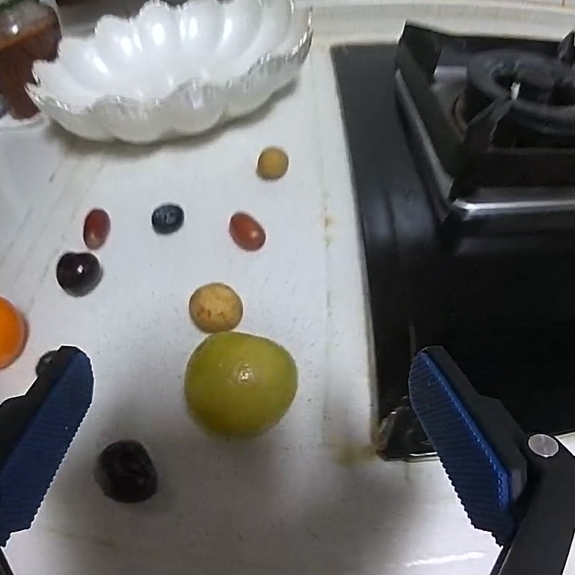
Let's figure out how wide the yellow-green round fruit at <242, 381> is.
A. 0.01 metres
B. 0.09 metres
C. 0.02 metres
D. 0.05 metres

D. 0.05 metres

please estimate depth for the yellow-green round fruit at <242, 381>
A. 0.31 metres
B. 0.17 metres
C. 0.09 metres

B. 0.17 metres

